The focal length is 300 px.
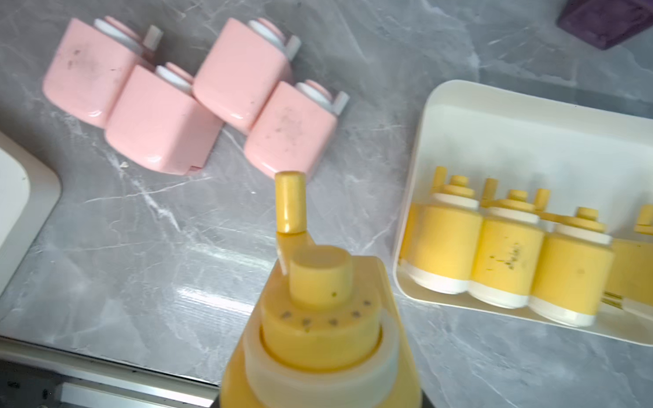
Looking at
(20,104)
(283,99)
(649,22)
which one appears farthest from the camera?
(20,104)

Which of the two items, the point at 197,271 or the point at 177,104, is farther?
the point at 197,271

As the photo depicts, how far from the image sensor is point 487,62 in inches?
12.00

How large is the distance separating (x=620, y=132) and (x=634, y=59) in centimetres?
7.3

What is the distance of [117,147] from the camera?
23.0 centimetres

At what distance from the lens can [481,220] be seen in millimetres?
227

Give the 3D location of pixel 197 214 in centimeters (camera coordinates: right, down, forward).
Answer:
(-13.5, 1.1, 30.8)

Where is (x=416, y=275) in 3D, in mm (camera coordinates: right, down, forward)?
(71, 53, 233)

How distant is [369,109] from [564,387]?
347 mm

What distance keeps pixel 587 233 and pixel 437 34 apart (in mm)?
212

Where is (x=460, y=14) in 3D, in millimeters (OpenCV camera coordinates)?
(132, -173, 303)

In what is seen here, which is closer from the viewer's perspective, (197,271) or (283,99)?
(283,99)

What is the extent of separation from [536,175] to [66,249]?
1.625ft

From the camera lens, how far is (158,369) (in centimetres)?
31.3

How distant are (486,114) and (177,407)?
43.9cm

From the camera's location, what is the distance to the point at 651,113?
12.06 inches

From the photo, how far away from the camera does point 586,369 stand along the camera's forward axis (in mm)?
313

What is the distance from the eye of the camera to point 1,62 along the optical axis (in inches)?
11.83

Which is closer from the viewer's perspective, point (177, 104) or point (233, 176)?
point (177, 104)

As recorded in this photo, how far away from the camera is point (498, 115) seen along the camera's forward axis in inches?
11.88

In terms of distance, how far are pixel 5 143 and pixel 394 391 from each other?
39.7cm

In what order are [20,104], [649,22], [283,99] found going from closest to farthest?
1. [283,99]
2. [649,22]
3. [20,104]

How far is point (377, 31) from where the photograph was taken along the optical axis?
0.996 feet
